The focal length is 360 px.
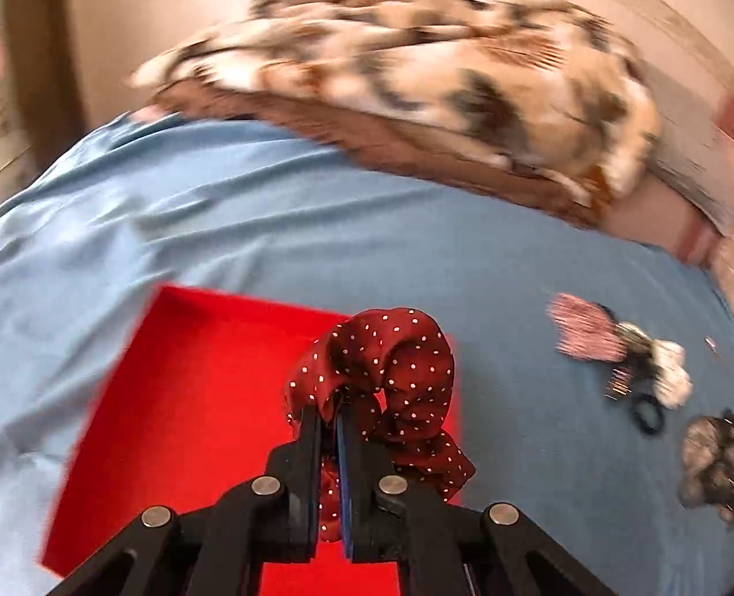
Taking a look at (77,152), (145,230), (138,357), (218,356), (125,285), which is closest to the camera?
(138,357)

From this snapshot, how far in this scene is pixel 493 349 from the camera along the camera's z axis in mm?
325

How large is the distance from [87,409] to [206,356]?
0.111 metres

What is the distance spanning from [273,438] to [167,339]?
121 mm

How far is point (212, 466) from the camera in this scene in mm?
201

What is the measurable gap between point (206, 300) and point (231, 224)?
5.26 inches

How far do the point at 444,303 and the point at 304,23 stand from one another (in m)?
0.500

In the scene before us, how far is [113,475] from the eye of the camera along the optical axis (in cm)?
17.4

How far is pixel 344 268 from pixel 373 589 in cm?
28.8

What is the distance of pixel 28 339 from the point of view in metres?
0.225

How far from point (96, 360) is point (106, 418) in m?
0.072

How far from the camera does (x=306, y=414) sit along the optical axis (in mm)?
111

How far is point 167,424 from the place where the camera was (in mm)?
213

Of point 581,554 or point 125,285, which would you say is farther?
point 125,285

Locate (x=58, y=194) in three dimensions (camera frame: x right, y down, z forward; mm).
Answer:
(-459, -171, 370)

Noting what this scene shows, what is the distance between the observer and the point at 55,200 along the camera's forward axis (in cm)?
36.1

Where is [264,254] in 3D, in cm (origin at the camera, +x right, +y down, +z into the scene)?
(-10.3, -4.5, 34.9)

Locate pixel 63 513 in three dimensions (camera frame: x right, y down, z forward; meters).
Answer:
(-0.184, 0.131, 0.126)

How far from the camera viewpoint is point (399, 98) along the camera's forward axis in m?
0.441

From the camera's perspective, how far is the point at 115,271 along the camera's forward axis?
0.975ft

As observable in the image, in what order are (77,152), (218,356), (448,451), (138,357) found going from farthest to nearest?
(77,152) → (218,356) → (138,357) → (448,451)

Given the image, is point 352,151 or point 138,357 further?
point 352,151

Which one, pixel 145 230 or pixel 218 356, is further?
pixel 145 230
